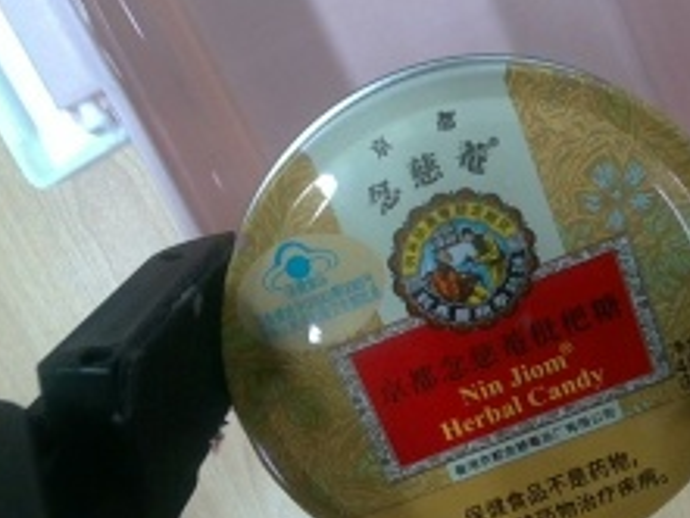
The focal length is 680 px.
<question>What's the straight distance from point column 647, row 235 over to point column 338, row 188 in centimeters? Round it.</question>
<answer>Around 4 centimeters.</answer>
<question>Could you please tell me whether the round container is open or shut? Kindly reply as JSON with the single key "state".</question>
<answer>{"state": "shut"}</answer>
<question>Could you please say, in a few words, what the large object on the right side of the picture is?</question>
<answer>A round tin of herbal candy</answer>
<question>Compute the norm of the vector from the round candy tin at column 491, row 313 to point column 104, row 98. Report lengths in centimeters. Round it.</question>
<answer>Around 8 centimeters.</answer>
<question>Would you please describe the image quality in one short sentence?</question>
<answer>The image is somewhat blurry and low in resolution, with bright glare spots on a shiny surface.</answer>
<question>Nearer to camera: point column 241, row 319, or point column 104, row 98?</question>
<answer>Point column 241, row 319.</answer>
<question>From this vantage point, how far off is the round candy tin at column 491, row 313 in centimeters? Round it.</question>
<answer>Around 8 centimeters.</answer>
